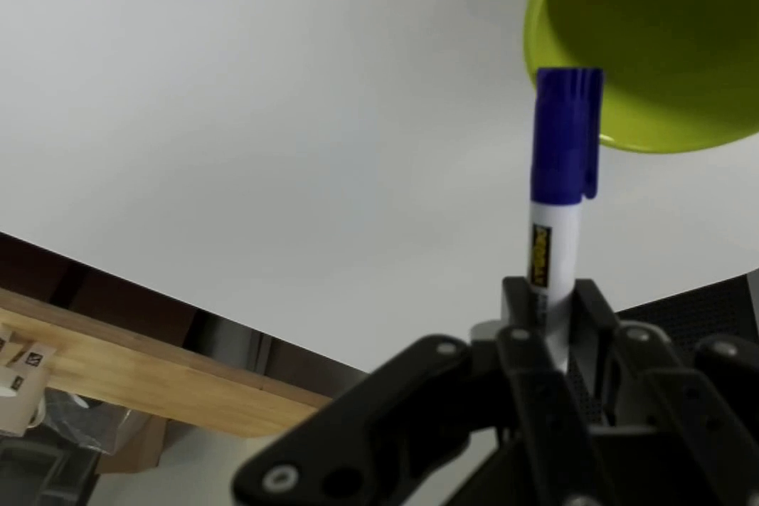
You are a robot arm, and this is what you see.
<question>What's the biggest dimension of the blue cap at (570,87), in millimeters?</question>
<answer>36 mm</answer>
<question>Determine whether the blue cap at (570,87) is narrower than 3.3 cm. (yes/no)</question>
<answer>yes</answer>
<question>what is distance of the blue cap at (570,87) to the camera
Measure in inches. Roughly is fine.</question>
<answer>5 in</answer>
